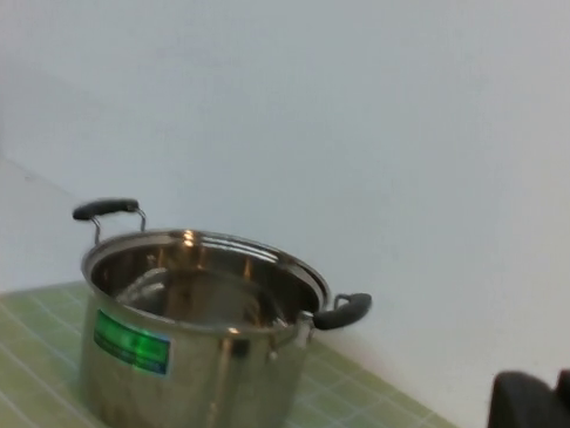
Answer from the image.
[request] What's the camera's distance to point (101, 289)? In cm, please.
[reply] 63.1
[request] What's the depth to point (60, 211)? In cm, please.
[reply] 101.8
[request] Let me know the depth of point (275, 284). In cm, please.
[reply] 72.7
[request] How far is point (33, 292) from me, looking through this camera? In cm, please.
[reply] 78.4
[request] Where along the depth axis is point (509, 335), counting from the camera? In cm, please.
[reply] 67.1
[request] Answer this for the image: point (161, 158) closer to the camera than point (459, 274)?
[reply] No.
